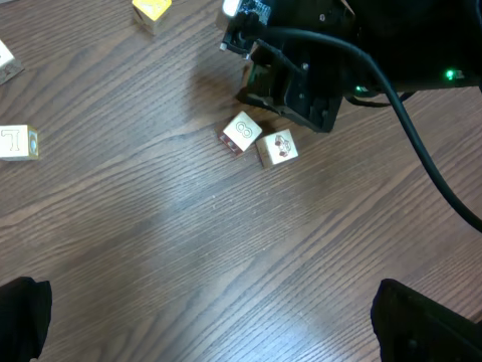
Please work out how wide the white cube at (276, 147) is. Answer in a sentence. Width-wise, the white cube at (276, 147) comes in at 36 mm.
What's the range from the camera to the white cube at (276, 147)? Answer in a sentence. The distance between the lens and the white cube at (276, 147) is 335 mm.
